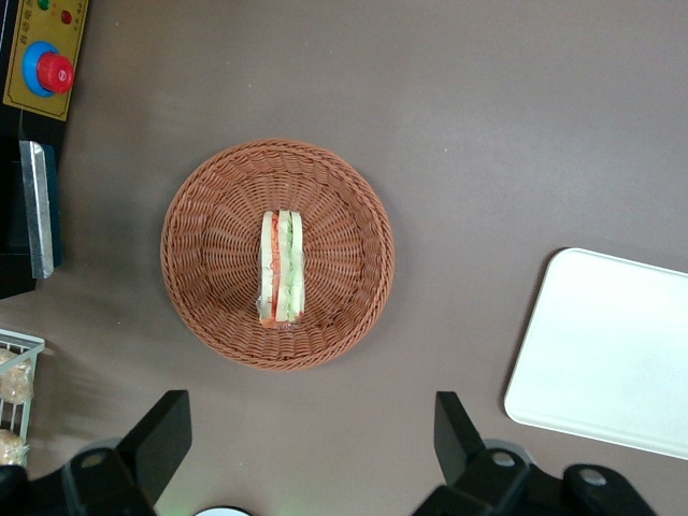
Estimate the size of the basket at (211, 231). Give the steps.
Real size ≈ 29.1 cm
Opposite edges: (161, 254), (393, 254)
Size in pixels = 393 - 161 = 232 px
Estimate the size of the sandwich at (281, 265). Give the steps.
Real size ≈ 14.4 cm
Opposite edges: (281, 210), (281, 327)
Size in pixels = 327 - 210 = 117 px
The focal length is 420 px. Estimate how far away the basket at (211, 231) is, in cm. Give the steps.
Distance from the camera = focal length * real size / size in pixels = 420 * 29.1 / 232 = 52.7 cm
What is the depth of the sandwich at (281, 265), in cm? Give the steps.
Distance from the camera = focal length * real size / size in pixels = 420 * 14.4 / 117 = 51.7 cm
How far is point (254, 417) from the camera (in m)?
0.619
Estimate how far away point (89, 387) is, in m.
0.615
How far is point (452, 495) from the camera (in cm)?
8.5
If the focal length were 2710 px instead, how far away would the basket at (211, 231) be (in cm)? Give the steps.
Distance from the camera = focal length * real size / size in pixels = 2710 * 29.1 / 232 = 339.9 cm
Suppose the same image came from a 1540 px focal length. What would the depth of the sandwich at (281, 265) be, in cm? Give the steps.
Distance from the camera = focal length * real size / size in pixels = 1540 * 14.4 / 117 = 189.5 cm
